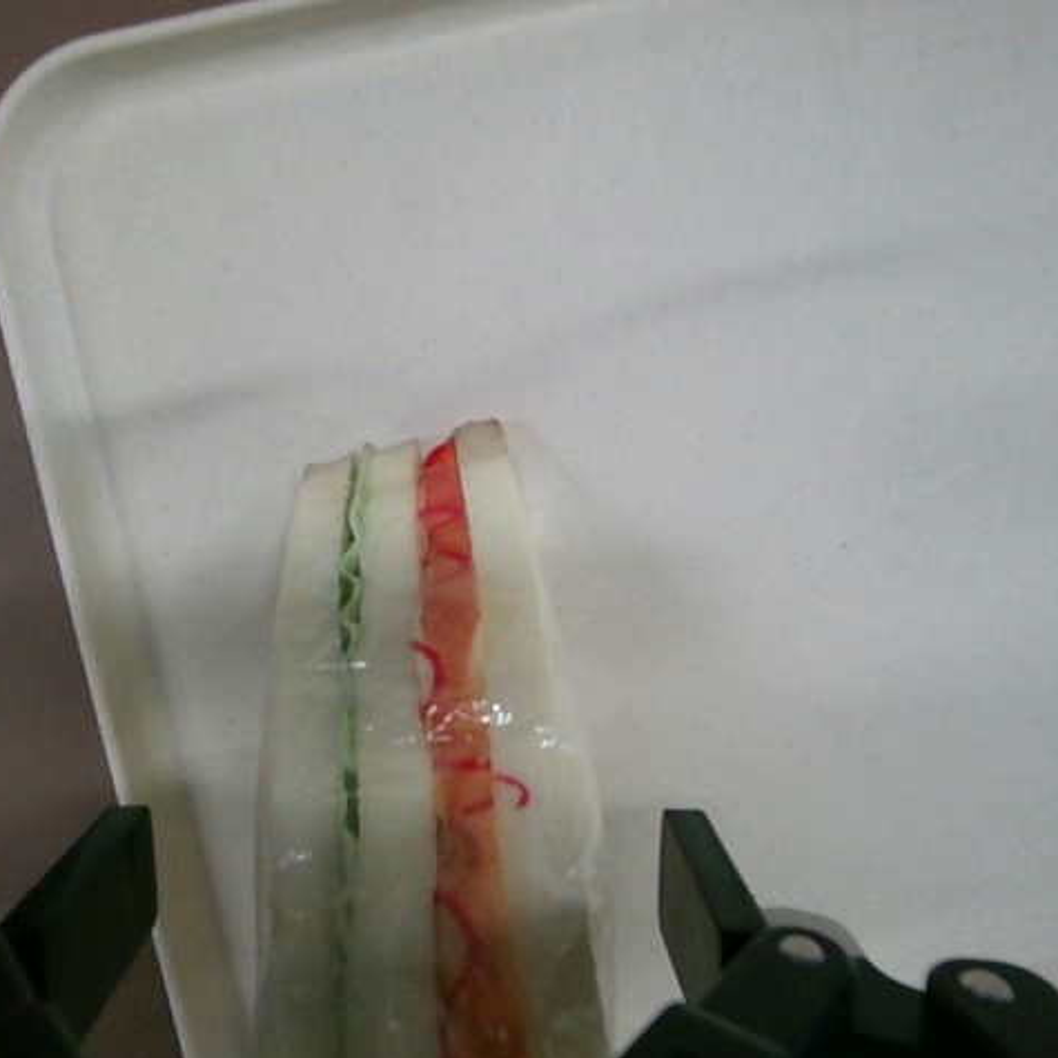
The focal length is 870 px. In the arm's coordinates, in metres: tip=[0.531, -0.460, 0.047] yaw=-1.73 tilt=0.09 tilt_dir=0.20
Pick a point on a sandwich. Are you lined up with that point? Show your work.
Sandwich: at (428, 780)
Going straight down, the gripper lands at: (414, 822)
Error right in the image ≈ 0.005 m
Error up in the image ≈ 0.016 m
Image right, in the arm's axes = (cos(yaw), sin(yaw)) = (cos(-1.73), sin(-1.73)) = (-0.159, -0.987)
Image up, in the arm's axes = (-sin(yaw), cos(yaw)) = (0.987, -0.159)
Move = error right × image right + error up × image up = 0.005 × (-0.159, -0.987) + 0.016 × (0.987, -0.159) = (0.015, -0.007) m
New position = tip + move = (0.531, -0.460) + (0.015, -0.007) = (0.546, -0.467) m
Length of the move = √(0.015² + (-0.007)²) = 0.017 m
Lined up (within 0.02 m)? 0.017 < 0.02, so yes
